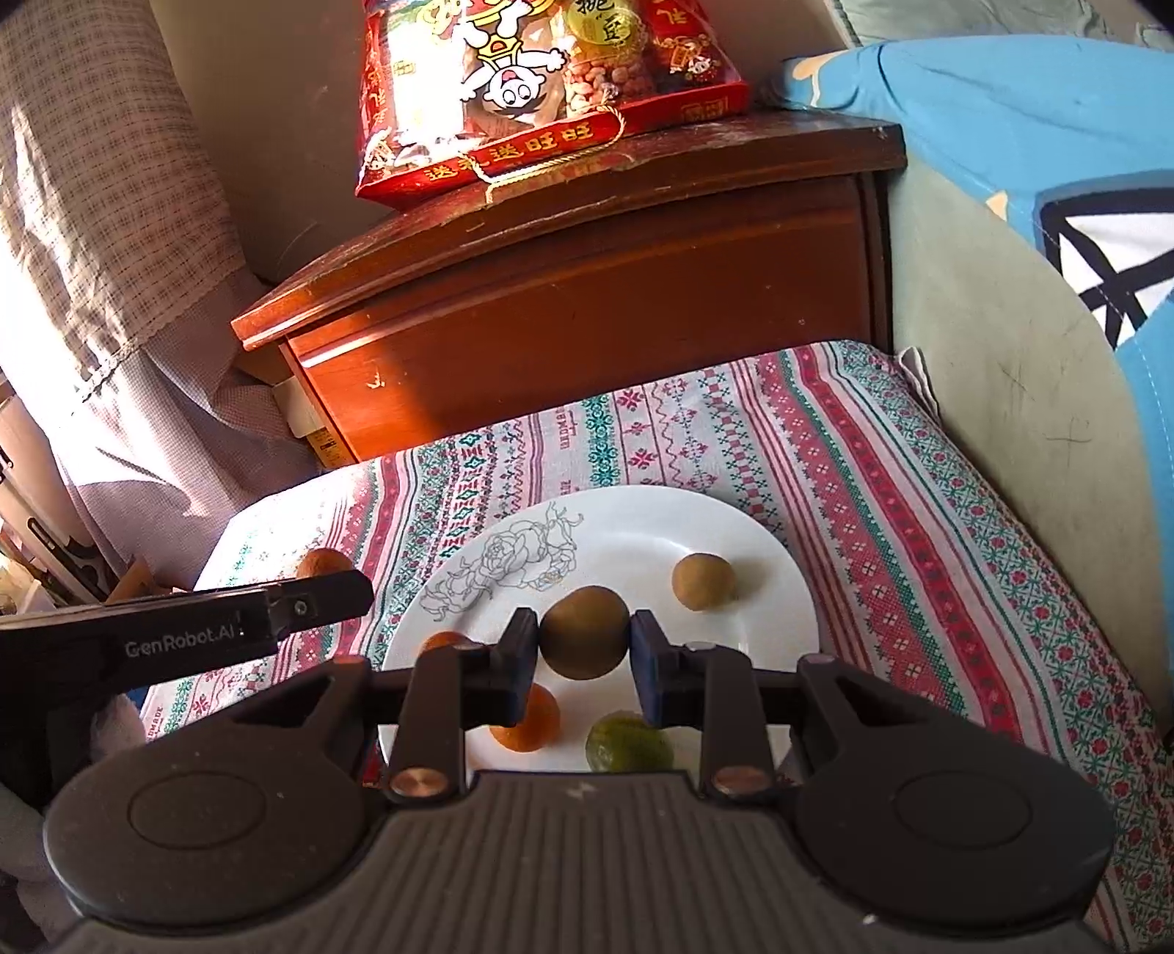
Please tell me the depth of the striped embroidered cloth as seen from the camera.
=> 26.4 cm
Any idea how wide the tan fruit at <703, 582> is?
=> 2.8 cm
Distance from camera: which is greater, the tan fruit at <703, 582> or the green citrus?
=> the tan fruit
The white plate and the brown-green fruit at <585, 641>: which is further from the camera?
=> the white plate
